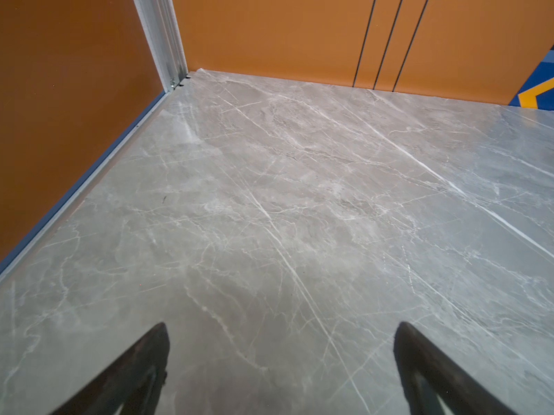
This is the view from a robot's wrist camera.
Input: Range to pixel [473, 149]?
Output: Measured from the camera, pixel [473, 149] is 30.7 centimeters away.
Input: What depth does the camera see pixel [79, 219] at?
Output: Pixel [79, 219] is at a depth of 23.3 centimeters.
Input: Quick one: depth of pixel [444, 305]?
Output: In this image, the depth of pixel [444, 305] is roughly 18.1 centimeters.
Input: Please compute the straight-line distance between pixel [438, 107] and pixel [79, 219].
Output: Measured in 3D, the distance from pixel [438, 107] to pixel [79, 219] is 51.5 centimeters.
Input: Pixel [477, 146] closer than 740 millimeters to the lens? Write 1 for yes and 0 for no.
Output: 1
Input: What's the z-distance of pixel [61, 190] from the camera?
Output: The z-distance from the camera to pixel [61, 190] is 28.3 centimeters.
